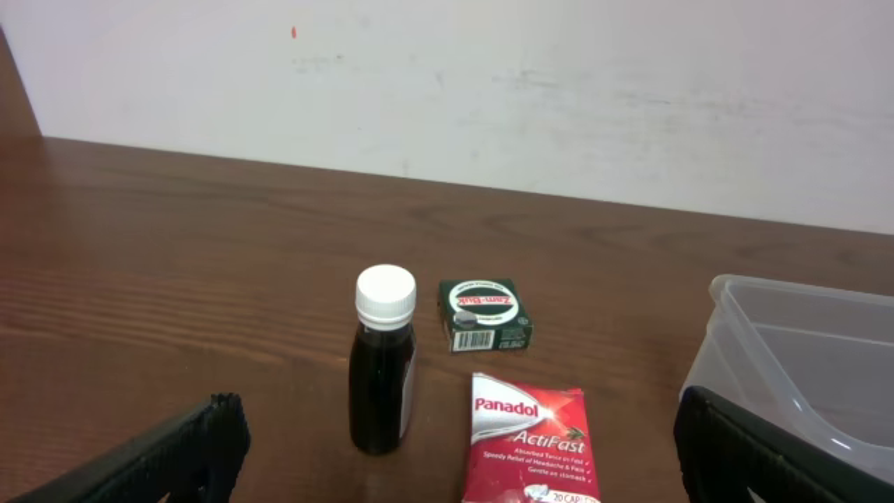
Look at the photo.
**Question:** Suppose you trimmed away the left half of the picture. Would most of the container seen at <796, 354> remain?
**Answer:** yes

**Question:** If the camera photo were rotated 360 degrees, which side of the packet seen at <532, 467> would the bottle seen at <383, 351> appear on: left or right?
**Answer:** left

